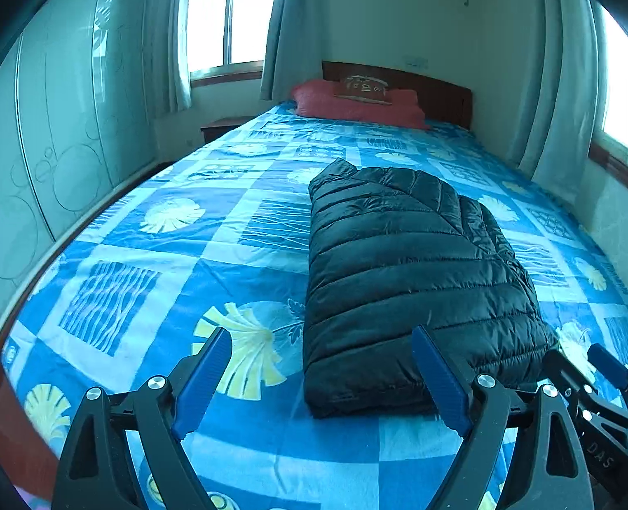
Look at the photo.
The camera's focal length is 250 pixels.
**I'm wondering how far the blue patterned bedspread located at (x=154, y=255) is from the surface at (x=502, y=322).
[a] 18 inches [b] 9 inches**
[a] 18 inches

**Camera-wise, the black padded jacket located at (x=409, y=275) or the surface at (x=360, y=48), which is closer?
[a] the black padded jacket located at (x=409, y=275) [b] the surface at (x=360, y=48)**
[a] the black padded jacket located at (x=409, y=275)

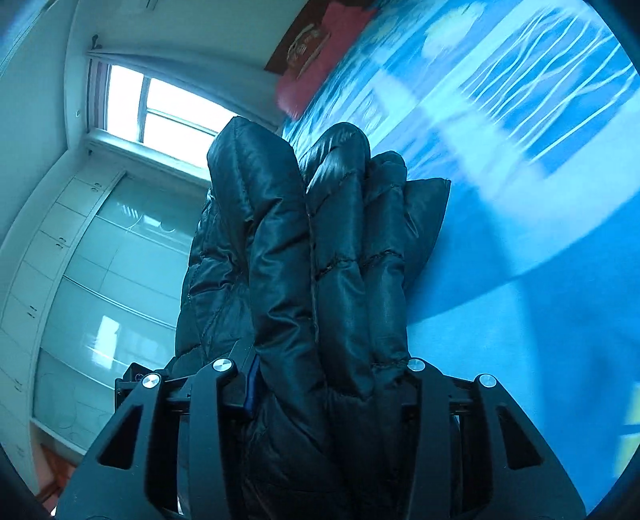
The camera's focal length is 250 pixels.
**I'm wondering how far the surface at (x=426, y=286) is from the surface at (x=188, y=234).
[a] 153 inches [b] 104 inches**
[b] 104 inches

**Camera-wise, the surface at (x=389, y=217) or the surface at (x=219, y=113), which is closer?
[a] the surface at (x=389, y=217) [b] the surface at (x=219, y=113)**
[a] the surface at (x=389, y=217)

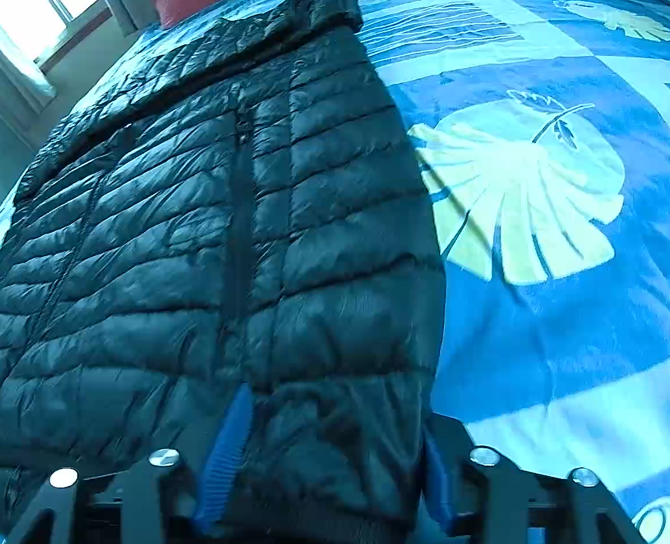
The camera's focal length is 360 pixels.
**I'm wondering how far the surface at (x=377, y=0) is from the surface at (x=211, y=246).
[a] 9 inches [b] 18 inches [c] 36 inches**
[b] 18 inches

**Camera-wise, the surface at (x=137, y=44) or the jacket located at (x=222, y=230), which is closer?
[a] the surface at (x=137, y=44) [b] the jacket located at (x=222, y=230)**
[b] the jacket located at (x=222, y=230)

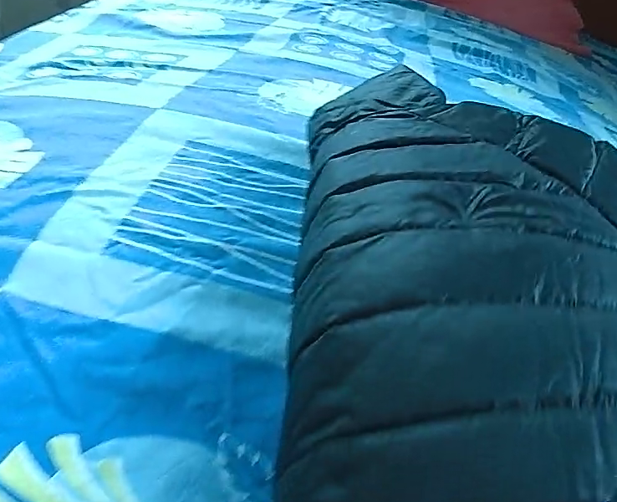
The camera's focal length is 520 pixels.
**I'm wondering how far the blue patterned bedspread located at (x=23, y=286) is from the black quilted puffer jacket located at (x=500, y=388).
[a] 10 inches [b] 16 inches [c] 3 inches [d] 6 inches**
[a] 10 inches

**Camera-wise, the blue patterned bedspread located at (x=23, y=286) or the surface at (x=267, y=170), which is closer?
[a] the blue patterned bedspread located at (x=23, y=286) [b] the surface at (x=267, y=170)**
[a] the blue patterned bedspread located at (x=23, y=286)

